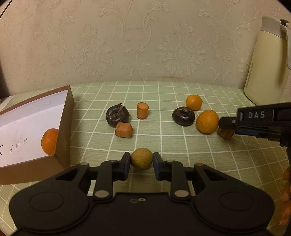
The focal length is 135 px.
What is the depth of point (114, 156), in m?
0.177
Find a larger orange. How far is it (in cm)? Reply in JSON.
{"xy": [207, 121], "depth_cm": 18.4}
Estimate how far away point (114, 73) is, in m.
0.374
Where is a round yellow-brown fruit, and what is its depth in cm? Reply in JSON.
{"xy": [142, 158], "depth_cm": 13.2}
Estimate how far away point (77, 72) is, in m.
0.371
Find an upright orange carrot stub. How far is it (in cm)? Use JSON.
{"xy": [142, 113], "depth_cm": 22.9}
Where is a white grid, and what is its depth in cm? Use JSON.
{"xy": [163, 143], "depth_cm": 19.3}
